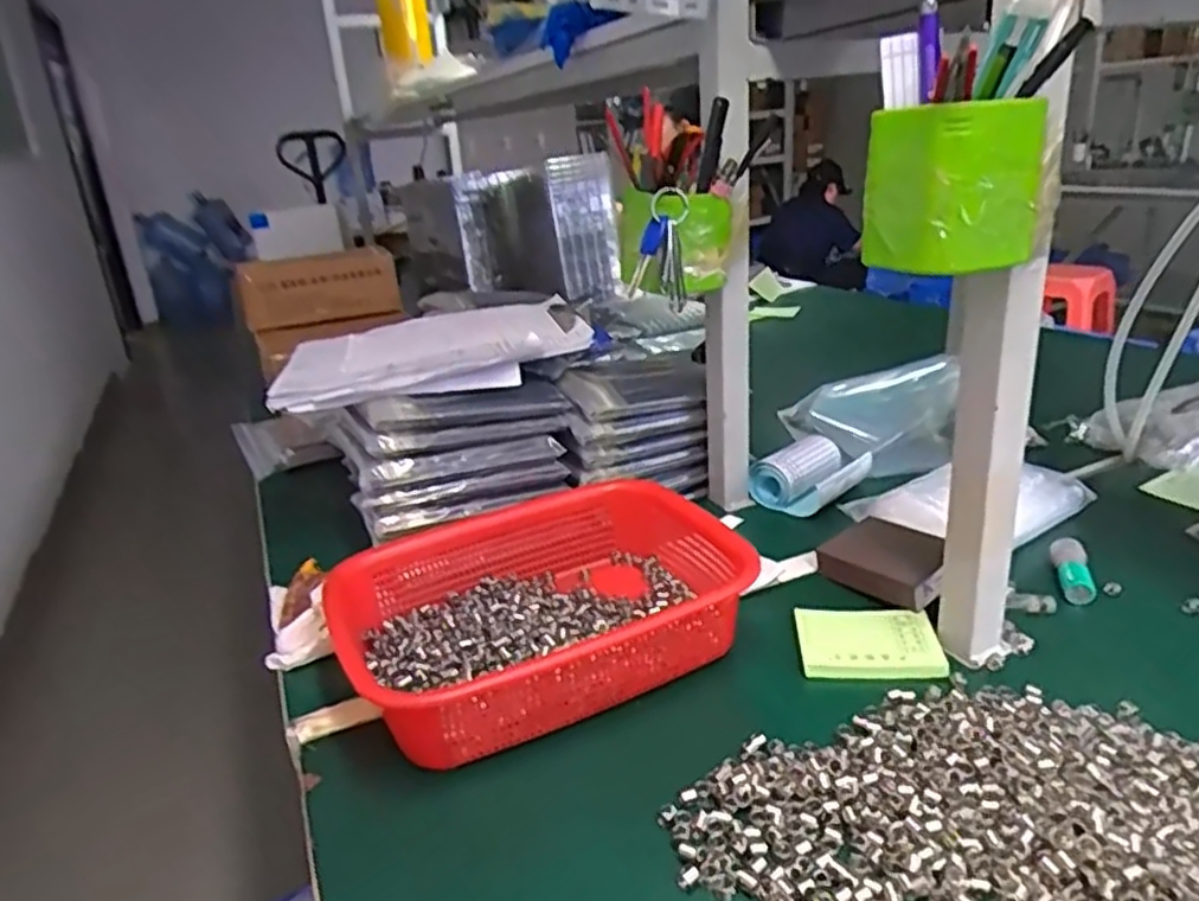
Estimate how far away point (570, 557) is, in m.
0.549
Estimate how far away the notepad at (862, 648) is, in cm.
57.3
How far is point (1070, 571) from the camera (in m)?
0.615
